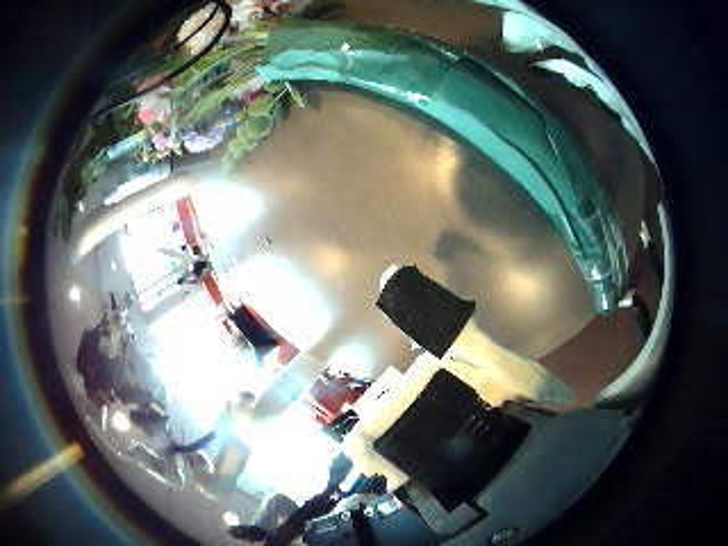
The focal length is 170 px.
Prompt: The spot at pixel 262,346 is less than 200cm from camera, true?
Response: Yes

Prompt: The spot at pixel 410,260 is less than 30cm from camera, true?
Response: Yes

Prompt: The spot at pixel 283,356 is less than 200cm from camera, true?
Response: Yes

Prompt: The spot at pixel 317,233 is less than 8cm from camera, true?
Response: No

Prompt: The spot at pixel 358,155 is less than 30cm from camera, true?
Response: Yes

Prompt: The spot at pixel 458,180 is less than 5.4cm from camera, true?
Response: No

